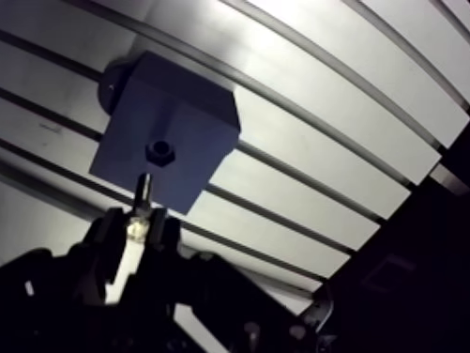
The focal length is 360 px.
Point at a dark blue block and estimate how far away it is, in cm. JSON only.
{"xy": [174, 111], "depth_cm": 20.9}
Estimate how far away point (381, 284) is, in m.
1.856
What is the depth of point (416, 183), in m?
0.316
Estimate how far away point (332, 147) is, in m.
0.298
